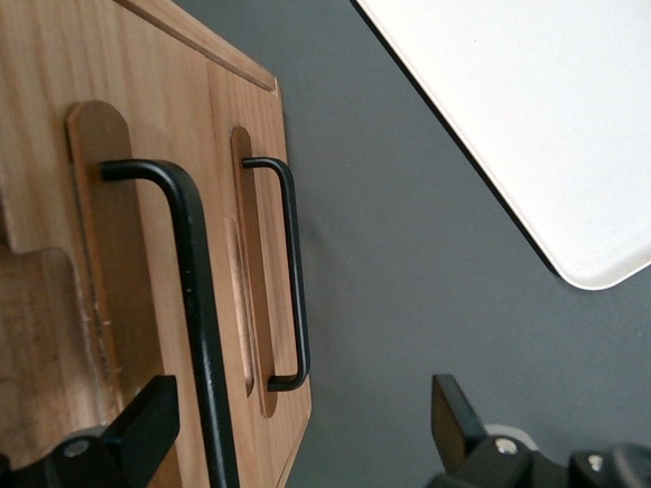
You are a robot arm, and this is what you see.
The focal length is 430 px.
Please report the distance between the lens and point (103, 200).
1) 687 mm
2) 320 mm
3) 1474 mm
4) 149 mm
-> 4)
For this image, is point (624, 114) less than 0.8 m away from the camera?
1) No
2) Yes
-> 2)
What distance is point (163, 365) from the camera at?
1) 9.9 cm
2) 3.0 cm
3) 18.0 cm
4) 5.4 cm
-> 3)
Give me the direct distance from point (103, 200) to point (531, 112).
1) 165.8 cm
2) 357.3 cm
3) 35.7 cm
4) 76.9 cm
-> 3)
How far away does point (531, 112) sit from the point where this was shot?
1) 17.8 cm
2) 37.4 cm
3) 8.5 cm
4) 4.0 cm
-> 2)
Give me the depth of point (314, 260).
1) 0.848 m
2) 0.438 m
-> 2)
